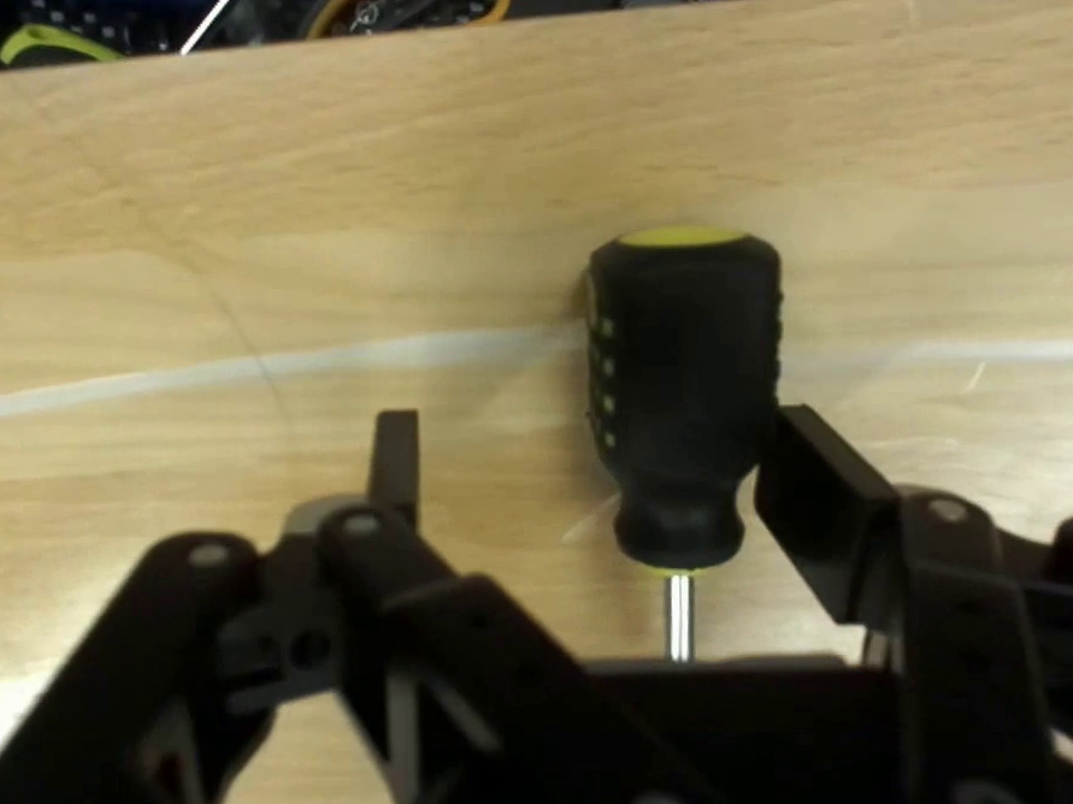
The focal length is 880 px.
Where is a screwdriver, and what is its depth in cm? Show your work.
Pixel: (683, 278)
Edges: (596, 444), (764, 444)
Size in the image = 764 - 596 = 168 px
Physical size ~ 3.1 cm
Depth = focal length * physical size / size in the image = 880 * 3.1 / 168 = 16.2 cm
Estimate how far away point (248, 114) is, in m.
0.180
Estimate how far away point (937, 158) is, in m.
0.179
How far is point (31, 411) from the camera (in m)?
0.201
